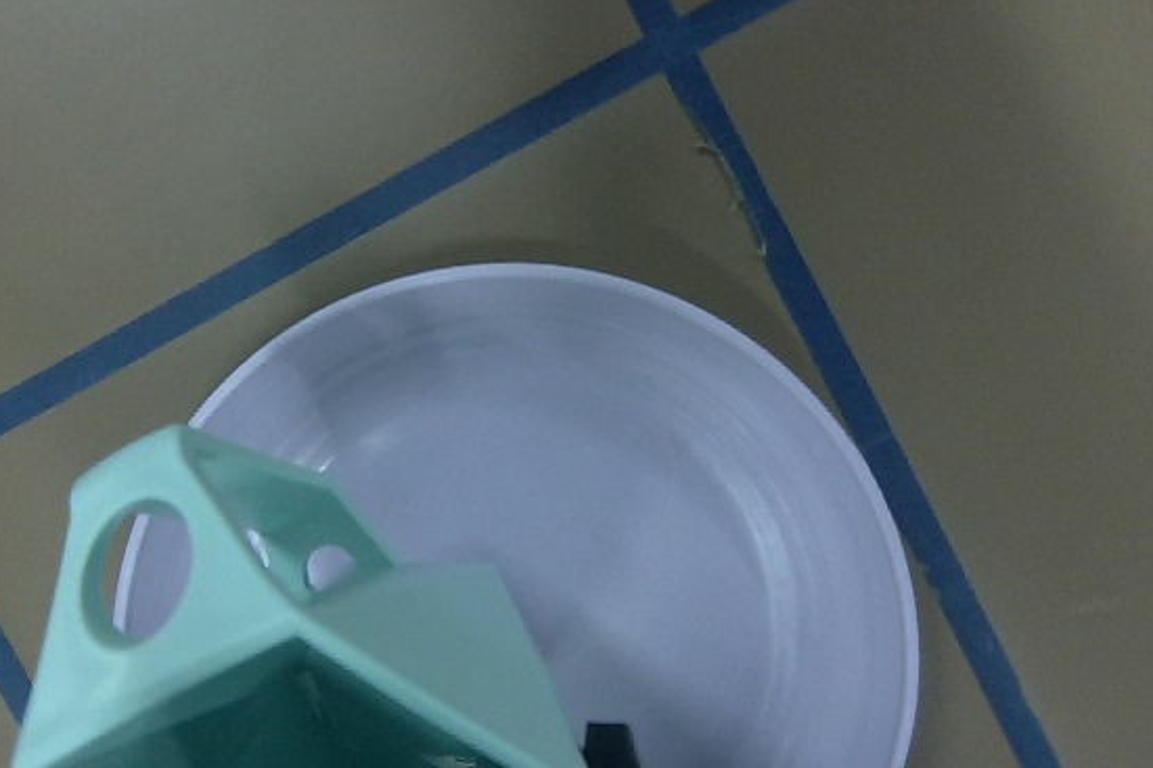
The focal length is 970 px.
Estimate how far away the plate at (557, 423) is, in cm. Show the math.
Physical size ≈ 17.5 cm
Edge pixels: (366, 289), (904, 754)
Apparent size = √((904 - 366)² + (754 - 289)²) = 711 px
Distance from the camera = focal length · physical size / apparent size = 970 · 17.5 / 711 = 23.9 cm
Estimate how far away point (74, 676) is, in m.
0.141
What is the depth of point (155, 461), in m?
0.156
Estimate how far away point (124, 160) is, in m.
0.259
